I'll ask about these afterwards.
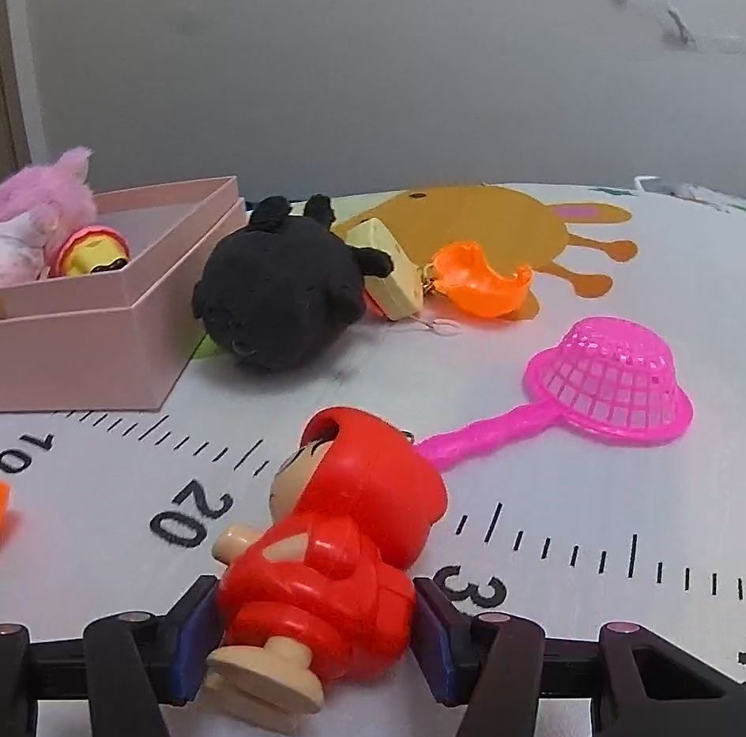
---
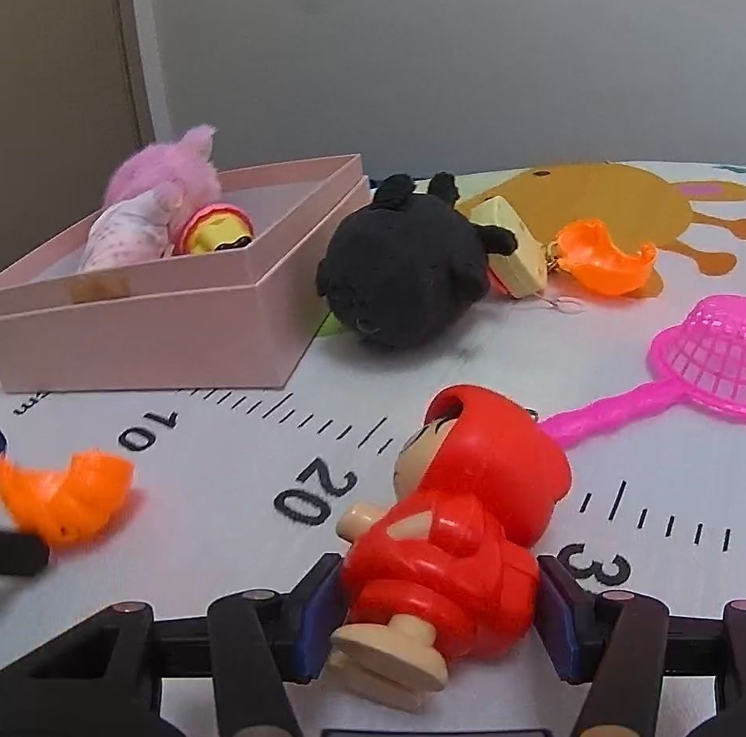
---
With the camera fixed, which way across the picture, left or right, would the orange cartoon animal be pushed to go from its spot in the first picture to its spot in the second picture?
right
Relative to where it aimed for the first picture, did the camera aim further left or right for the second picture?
left
